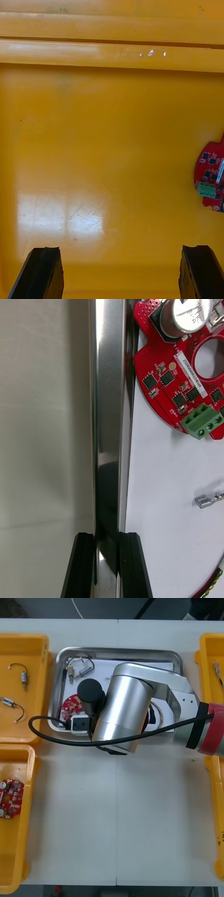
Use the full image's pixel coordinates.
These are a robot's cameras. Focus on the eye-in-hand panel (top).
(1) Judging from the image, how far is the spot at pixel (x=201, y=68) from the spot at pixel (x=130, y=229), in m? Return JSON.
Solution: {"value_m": 0.196}
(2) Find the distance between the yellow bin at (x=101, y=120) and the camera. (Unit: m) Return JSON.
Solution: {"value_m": 0.255}
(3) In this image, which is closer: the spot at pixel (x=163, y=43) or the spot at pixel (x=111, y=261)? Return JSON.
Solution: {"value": "spot at pixel (x=163, y=43)"}
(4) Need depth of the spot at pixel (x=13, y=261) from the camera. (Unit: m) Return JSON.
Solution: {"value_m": 0.325}
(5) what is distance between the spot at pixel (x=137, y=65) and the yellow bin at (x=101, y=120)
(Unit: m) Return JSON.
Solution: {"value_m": 0.090}
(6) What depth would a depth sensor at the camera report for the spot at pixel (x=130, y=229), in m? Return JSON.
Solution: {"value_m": 0.303}
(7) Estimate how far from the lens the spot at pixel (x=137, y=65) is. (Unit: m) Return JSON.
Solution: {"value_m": 0.174}
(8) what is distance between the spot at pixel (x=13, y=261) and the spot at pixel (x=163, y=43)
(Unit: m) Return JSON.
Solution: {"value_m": 0.292}
